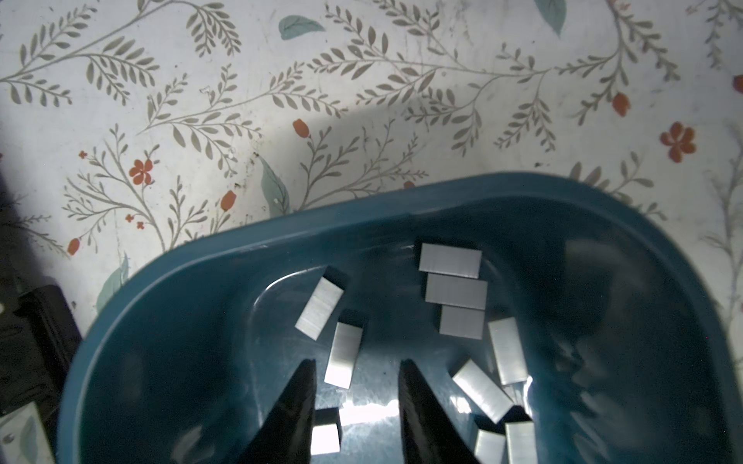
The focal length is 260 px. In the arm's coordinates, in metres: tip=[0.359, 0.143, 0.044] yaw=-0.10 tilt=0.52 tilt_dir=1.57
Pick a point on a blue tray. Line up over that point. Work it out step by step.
Blue tray: pixel (281, 237)
Spot straight below the gripper: (358, 344)
Gap right in the picture ≈ -0.017 m
Gap up in the picture ≈ 0.046 m
Picture right, in the arm's axes = (cos(yaw), sin(yaw)) = (cos(-0.10), sin(-0.10)) = (0.995, -0.100)
Picture up, in the arm's axes = (-sin(yaw), cos(yaw)) = (0.100, 0.995)
Move = gap right × picture right + gap up × picture up = -0.017 × (0.995, -0.100) + 0.046 × (0.100, 0.995) = (-0.012, 0.047) m
Goal = tip + move = (0.359, 0.143) + (-0.012, 0.047) = (0.347, 0.190) m
Distance to move = √((-0.012)² + 0.047²) = 0.049 m
Lined up to begin with (within 0.02 m)? 0.049 ≥ 0.02, so no
